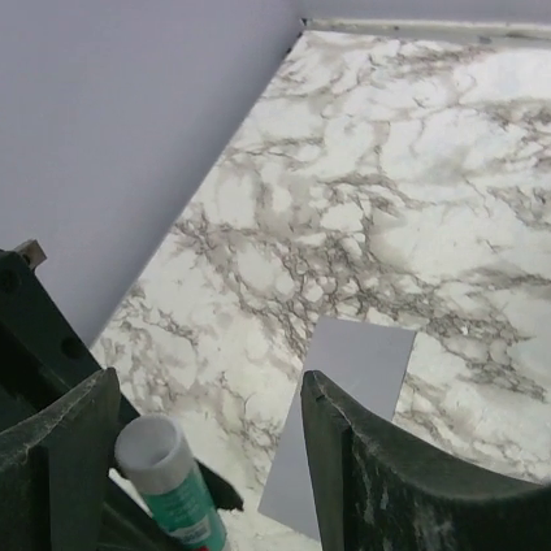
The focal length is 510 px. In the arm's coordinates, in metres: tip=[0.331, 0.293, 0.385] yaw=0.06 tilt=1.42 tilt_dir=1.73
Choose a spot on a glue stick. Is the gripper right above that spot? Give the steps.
Glue stick: pixel (153, 455)
Going straight down, the gripper lands at: (476, 520)
Gap right in the picture ≈ -0.014 m
Gap up in the picture ≈ -0.020 m (measured parallel to the ground, though from here the point appears above the landing spot)
Picture right, in the arm's axes = (cos(yaw), sin(yaw)) = (cos(0.06), sin(0.06)) = (0.998, 0.060)
Picture up, in the arm's axes = (-sin(yaw), cos(yaw)) = (-0.060, 0.998)
Move = gap right * picture right + gap up * picture up = -0.014 * (0.998, 0.060) + (-0.020) * (-0.060, 0.998) = (-0.013, -0.021) m
Target = tip + move = (0.331, 0.293) + (-0.013, -0.021) = (0.318, 0.272) m
Length of the move = sqrt((-0.013)^2 + (-0.021)^2) = 0.025 m
Lined up (within 0.02 m)? 0.025 >= 0.02, so no
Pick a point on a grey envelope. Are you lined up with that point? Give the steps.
Grey envelope: pixel (364, 356)
Going straight down, the gripper lands at: (476, 520)
Gap right in the picture ≈ -0.069 m
Gap up in the picture ≈ 0.164 m
Picture right, in the arm's axes = (cos(yaw), sin(yaw)) = (cos(0.06), sin(0.06)) = (0.998, 0.060)
Picture up, in the arm's axes = (-sin(yaw), cos(yaw)) = (-0.060, 0.998)
Move = gap right * picture right + gap up * picture up = -0.069 * (0.998, 0.060) + 0.164 * (-0.060, 0.998) = (-0.079, 0.160) m
Target = tip + move = (0.331, 0.293) + (-0.079, 0.160) = (0.252, 0.453) m
Length of the move = sqrt((-0.079)^2 + 0.160^2) = 0.178 m
Lined up (within 0.02 m)? 0.178 >= 0.02, so no
